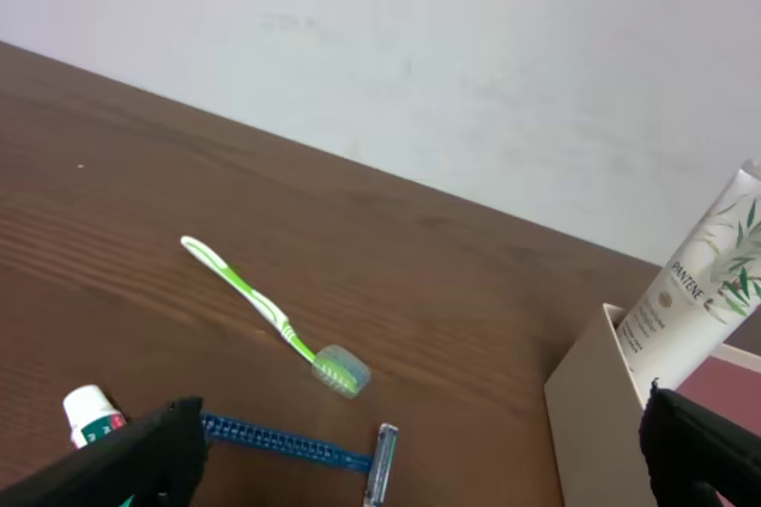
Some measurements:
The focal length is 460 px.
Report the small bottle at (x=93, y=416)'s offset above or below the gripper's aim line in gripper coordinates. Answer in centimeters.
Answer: 9.3 cm down
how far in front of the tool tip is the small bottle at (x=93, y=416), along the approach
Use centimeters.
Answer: about 8.9 cm
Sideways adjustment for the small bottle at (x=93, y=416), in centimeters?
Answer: 15.3 cm left
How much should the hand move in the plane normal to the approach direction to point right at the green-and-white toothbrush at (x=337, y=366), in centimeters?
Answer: 5.0 cm left, then 12.3 cm down
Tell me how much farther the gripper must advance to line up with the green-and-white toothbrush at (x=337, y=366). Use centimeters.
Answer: about 16.3 cm
